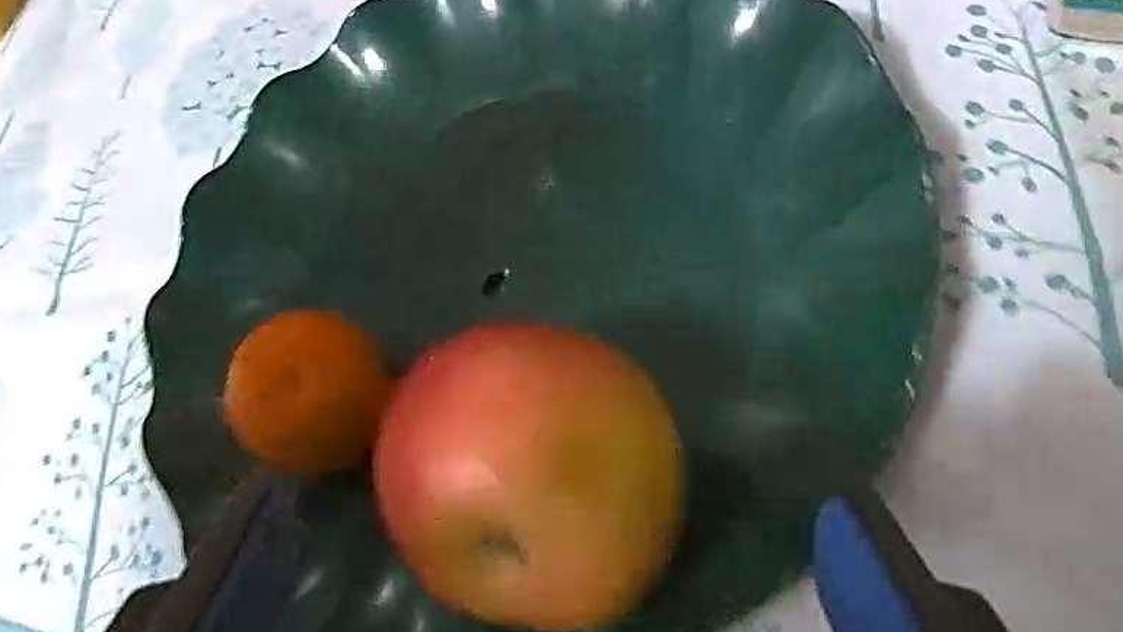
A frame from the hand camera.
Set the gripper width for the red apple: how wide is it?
6.7cm wide.

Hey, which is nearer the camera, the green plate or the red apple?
Closer: the red apple

